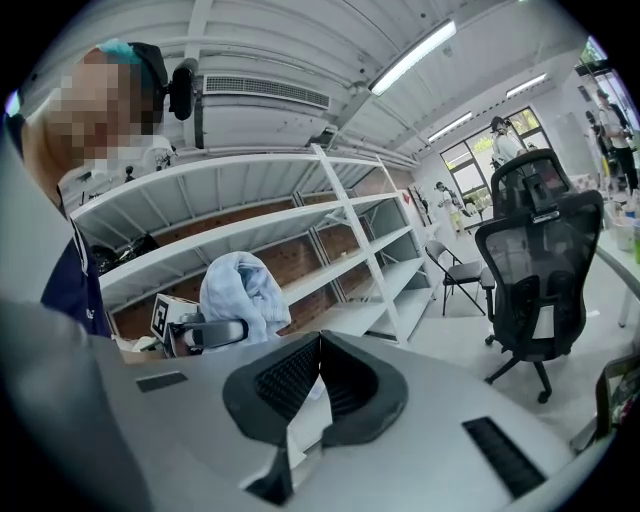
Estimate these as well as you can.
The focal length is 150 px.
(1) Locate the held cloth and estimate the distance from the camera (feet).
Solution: 240,289, 0.5 ft
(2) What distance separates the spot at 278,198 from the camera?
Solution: 4.7 ft
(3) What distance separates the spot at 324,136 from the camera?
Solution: 5.7 ft
